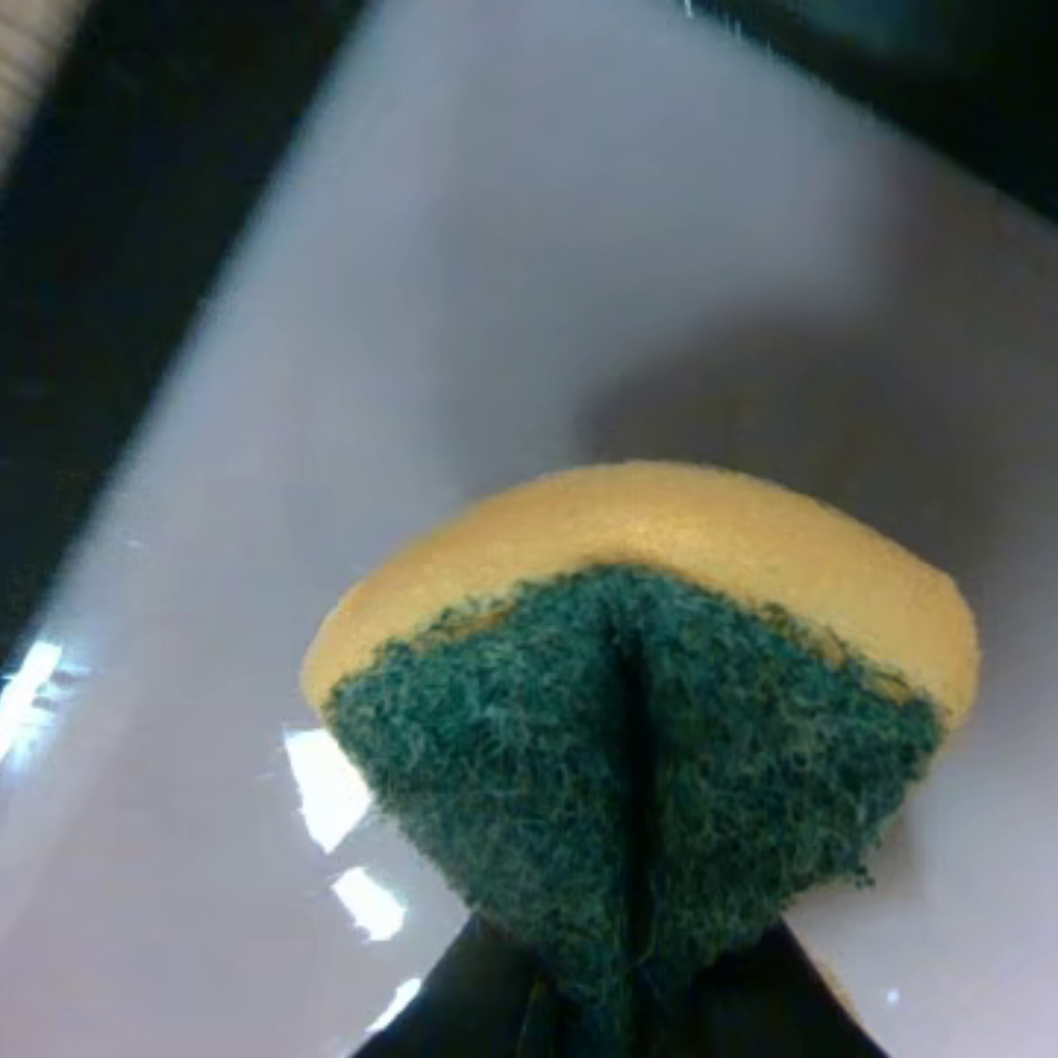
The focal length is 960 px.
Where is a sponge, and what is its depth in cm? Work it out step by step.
Location: (642, 677)
Edges: (439, 866), (874, 536)
Size in pixels = √((874 - 439)² + (866 - 536)²) = 546 px
Physical size ≈ 4.1 cm
Depth = focal length × physical size / size in pixels = 960 × 4.1 / 546 = 7.2 cm
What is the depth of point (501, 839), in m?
0.064
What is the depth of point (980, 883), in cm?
14.0
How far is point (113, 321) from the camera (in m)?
0.119
